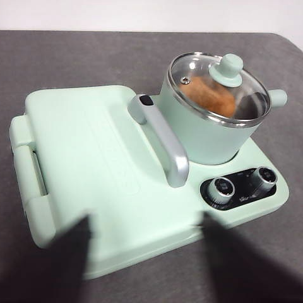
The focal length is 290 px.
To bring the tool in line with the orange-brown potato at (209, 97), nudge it right.
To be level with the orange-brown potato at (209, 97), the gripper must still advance 31 centimeters.
